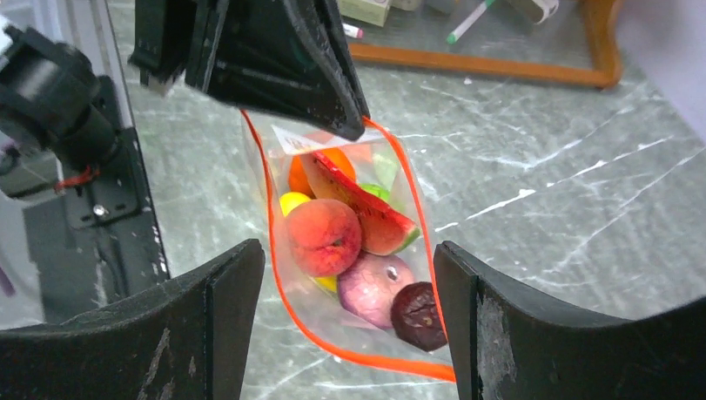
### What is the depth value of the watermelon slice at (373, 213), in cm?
30.0 centimetres.

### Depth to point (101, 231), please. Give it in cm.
41.1 centimetres.

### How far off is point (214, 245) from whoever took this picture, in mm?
417 millimetres.

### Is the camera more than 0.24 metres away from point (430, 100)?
Yes.

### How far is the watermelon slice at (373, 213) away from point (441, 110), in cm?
26.3 centimetres.

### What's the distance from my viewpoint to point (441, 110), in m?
0.503 metres.

